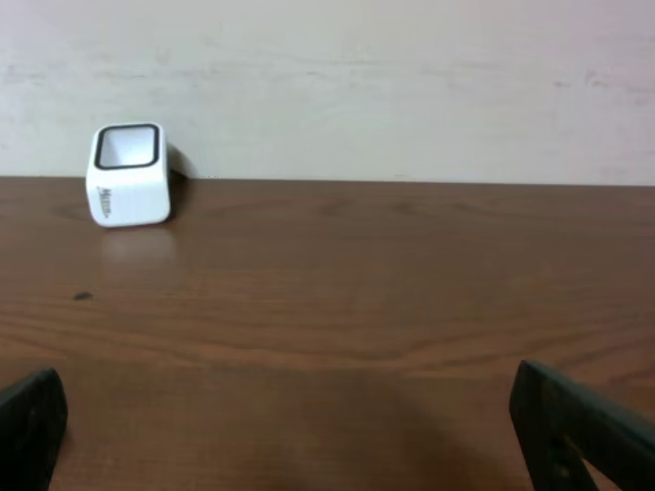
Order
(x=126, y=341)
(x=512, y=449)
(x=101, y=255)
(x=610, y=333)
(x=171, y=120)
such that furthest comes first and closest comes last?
1. (x=171, y=120)
2. (x=101, y=255)
3. (x=610, y=333)
4. (x=126, y=341)
5. (x=512, y=449)

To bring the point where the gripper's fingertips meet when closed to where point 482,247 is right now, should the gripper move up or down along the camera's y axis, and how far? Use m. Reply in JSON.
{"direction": "up", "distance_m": 0.032}

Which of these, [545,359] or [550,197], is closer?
[545,359]

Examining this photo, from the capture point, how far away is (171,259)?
0.435 m

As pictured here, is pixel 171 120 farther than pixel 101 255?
Yes

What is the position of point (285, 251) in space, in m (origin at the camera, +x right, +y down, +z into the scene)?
(-0.044, 0.006, 0.455)

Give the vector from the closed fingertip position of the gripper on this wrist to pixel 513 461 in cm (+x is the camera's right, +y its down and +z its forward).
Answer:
(11.7, 9.1, 17.4)

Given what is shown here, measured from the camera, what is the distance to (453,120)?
0.570 metres

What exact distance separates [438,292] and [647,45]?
38.6 cm

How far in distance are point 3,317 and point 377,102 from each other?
18.21 inches

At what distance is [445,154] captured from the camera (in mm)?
593

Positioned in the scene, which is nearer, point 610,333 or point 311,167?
point 610,333

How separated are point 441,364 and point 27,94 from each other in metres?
0.600

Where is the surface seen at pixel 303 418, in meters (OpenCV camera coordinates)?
(-0.016, 0.111, 0.286)

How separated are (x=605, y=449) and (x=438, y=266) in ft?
1.228

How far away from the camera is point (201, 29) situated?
51.0cm

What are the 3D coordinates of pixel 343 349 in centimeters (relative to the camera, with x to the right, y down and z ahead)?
(1.1, 7.9, 34.0)

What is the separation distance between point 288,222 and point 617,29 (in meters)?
0.419

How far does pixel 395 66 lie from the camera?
0.534 m

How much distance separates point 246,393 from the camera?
0.984 ft

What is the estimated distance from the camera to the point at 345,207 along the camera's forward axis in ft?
1.787

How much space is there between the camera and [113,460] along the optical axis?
0.821 ft

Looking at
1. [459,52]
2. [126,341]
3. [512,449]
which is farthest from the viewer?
[459,52]

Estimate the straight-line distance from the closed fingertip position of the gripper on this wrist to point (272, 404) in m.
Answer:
0.213

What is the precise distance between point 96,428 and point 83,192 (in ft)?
1.284

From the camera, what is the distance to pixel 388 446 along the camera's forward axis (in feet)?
0.892

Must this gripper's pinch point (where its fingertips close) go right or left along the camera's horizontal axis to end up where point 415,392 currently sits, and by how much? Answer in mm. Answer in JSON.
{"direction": "right", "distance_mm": 69}
